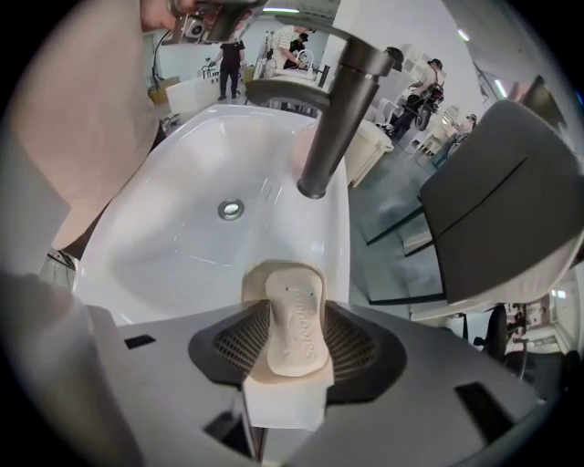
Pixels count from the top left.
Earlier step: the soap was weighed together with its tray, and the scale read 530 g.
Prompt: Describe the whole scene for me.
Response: A gripper with dark, ridged fingers has a cream-coloured bar of soap between them, beside a white sink with a dark metal faucet. A grey chair stands to the right of the sink. Several people and some equipment are in the bright room behind it.

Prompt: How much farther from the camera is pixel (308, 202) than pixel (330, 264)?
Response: 41 mm

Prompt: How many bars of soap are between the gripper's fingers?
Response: There is one bar of soap between the fingers.

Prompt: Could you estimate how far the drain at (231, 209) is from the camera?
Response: 281 mm

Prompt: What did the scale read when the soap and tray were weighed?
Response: 530 g

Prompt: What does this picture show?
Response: A gripper holds a pale bar of soap at the edge of a white sink with a dark faucet, in a room with people in the background.

